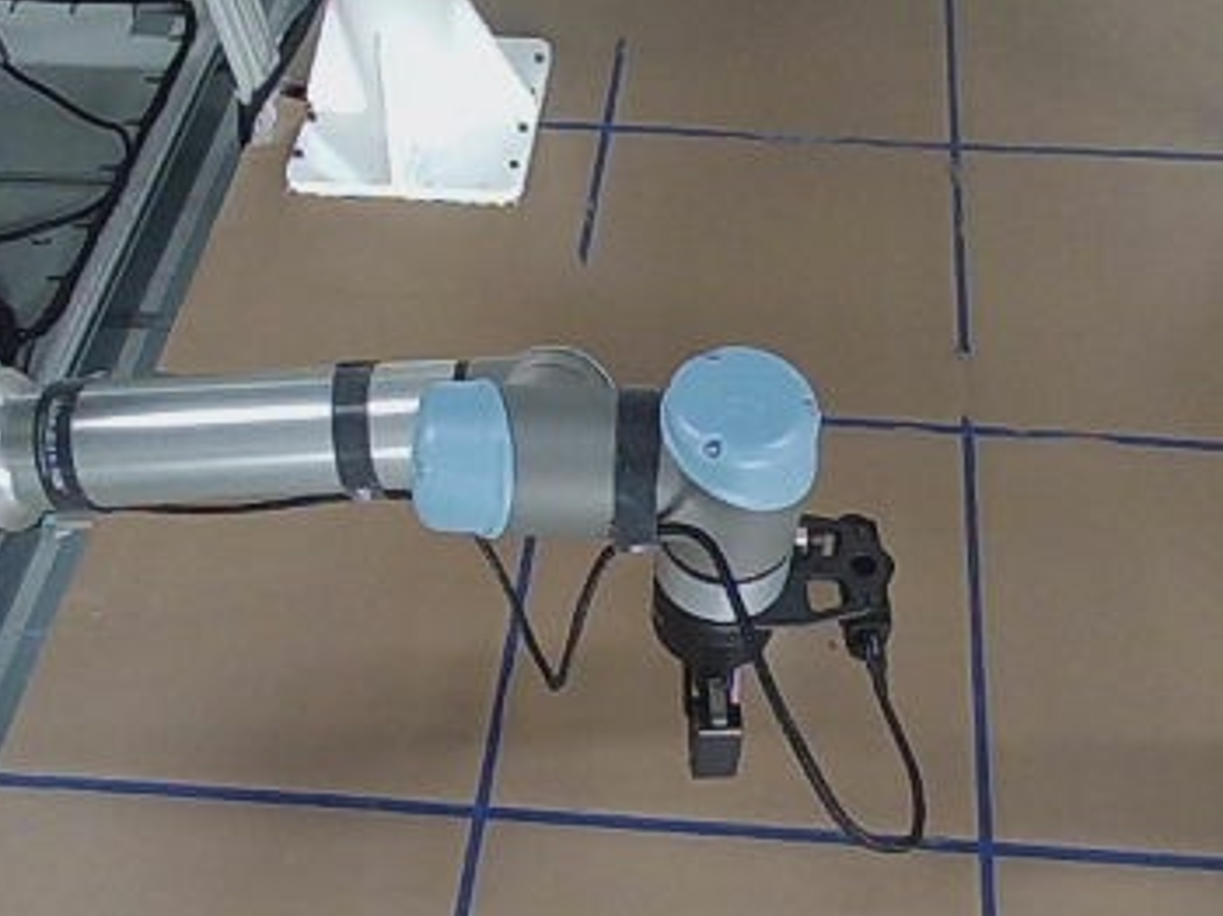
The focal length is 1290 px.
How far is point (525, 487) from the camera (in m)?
0.608
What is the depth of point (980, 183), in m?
1.436
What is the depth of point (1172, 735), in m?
1.060
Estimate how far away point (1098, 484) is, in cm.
120.3
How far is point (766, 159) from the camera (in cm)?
145.3
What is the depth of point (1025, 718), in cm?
106.9
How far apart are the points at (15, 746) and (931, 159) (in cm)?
107.1
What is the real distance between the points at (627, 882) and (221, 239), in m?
0.825
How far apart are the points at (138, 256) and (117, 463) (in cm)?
190.8
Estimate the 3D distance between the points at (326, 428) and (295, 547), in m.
0.480
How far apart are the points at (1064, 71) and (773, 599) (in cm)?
106.3
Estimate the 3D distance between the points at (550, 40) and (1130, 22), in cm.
71.6
